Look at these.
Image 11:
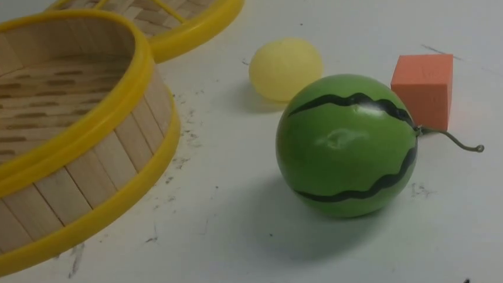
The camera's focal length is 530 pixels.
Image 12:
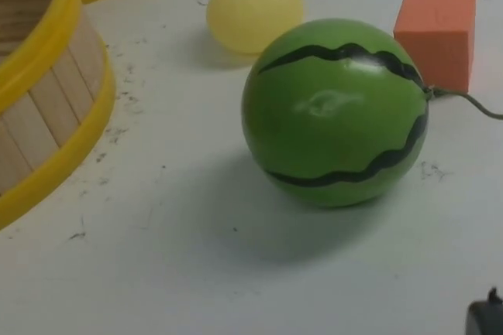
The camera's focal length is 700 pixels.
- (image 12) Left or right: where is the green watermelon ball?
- Right.
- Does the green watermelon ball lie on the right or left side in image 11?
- Right.
